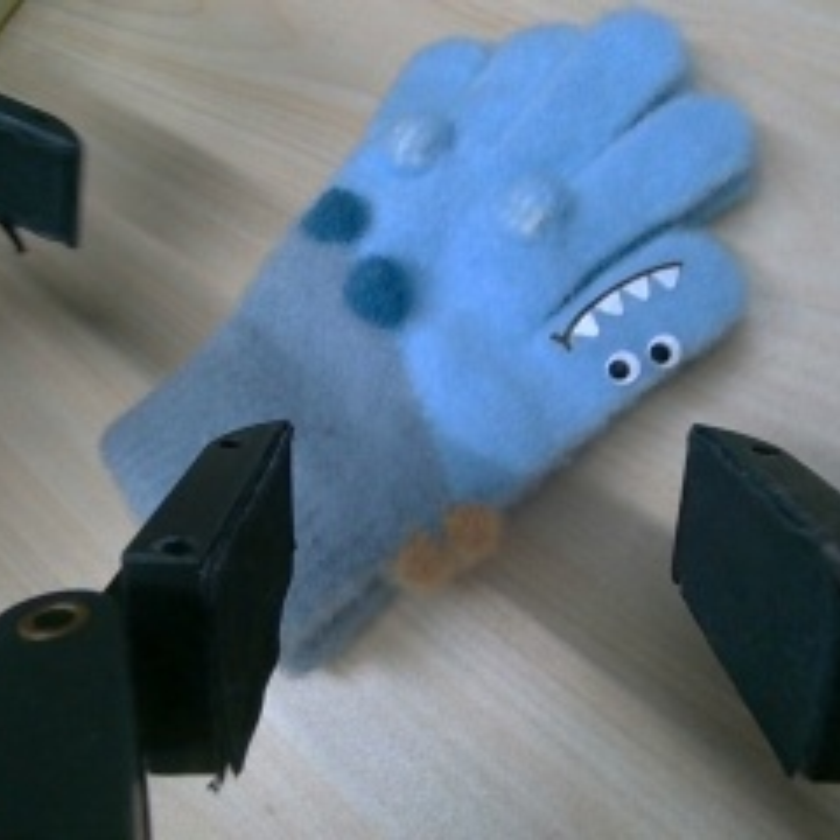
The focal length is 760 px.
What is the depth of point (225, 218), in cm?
19.1
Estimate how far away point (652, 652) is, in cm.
12.3
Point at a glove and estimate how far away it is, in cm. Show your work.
Pixel: (495, 299)
Edge pixels: (322, 189), (579, 446)
Size in pixels = sqrt((579 - 322)^2 + (446 - 189)^2) = 363 px
Physical size ≈ 7.0 cm
Distance = focal length * physical size / size in pixels = 760 * 7.0 / 363 = 14.7 cm
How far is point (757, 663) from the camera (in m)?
0.080
